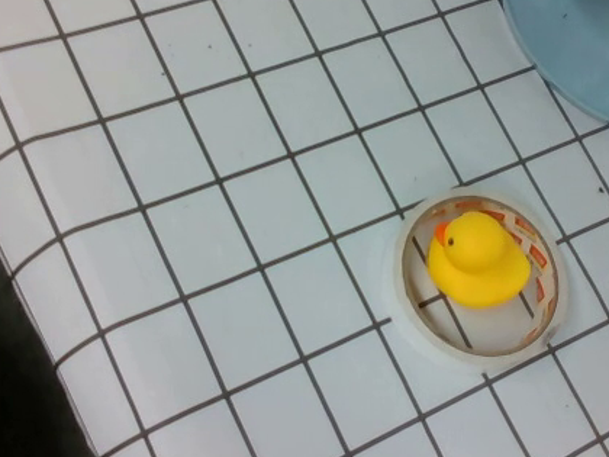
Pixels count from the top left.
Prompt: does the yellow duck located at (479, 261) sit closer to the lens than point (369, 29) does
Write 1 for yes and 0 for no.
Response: 1

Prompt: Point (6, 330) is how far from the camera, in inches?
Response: About 44.4 inches

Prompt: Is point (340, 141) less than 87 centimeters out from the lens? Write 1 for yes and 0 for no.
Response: 1

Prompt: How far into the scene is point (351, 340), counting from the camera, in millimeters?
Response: About 419 millimeters

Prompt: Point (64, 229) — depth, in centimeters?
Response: About 40.9 centimeters

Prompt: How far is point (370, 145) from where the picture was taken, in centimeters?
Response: About 45.6 centimeters

